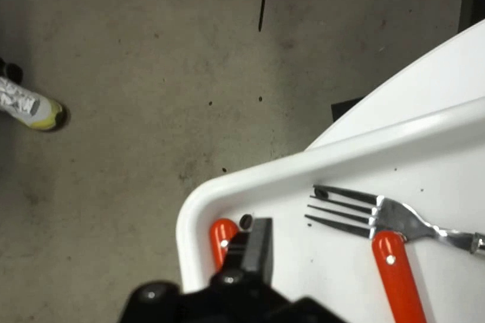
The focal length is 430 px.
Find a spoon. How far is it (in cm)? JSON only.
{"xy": [401, 286], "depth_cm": 23.5}
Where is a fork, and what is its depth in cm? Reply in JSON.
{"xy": [413, 221], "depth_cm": 24.6}
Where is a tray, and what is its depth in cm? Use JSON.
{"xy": [331, 268], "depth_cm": 25.6}
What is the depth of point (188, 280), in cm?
24.8
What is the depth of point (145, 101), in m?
1.227
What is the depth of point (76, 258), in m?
1.188
